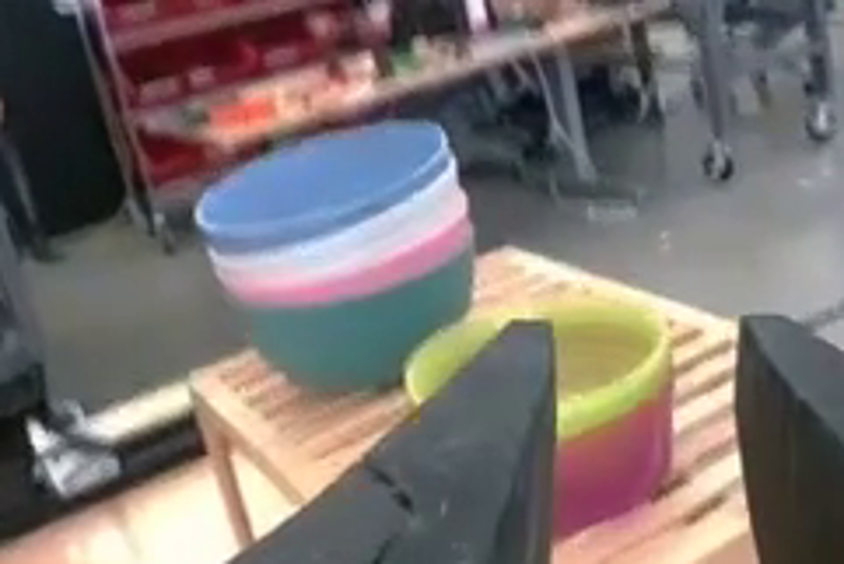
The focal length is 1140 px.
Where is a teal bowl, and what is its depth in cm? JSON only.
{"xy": [334, 348], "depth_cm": 60.3}
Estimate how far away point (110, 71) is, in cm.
481.9
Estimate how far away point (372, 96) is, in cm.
363.6
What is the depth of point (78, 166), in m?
5.071
